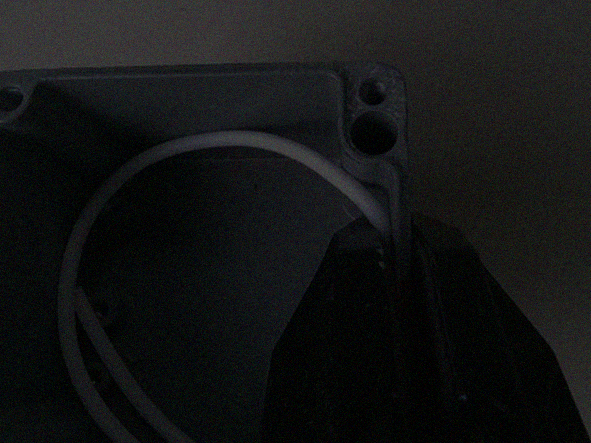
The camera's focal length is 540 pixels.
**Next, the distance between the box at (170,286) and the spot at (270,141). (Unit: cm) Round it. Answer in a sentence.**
The Euclidean distance from the box at (170,286) to the spot at (270,141) measures 4 centimeters.

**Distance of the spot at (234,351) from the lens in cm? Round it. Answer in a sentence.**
In camera coordinates, the spot at (234,351) has a depth of 11 centimeters.

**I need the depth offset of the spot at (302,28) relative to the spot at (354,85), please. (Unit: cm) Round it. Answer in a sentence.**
The spot at (302,28) is farther from the camera than the spot at (354,85) by 8 centimeters.

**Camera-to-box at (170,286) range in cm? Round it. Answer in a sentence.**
The camera sees the box at (170,286) at a depth of 11 centimeters.

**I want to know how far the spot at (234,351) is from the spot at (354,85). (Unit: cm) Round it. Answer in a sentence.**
The straight-line distance between the spot at (234,351) and the spot at (354,85) is 6 centimeters.

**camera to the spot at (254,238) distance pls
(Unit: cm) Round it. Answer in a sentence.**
The spot at (254,238) is at a depth of 11 centimeters.

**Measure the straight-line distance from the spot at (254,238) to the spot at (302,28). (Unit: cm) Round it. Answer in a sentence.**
The estimated distance from the spot at (302,28) to the spot at (254,238) is 8 centimeters.

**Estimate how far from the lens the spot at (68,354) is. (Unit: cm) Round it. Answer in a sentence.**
The image puts the spot at (68,354) at a depth of 10 centimeters.

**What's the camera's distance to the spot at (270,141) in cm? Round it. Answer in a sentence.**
The spot at (270,141) lies at roughly 10 centimeters from the camera.

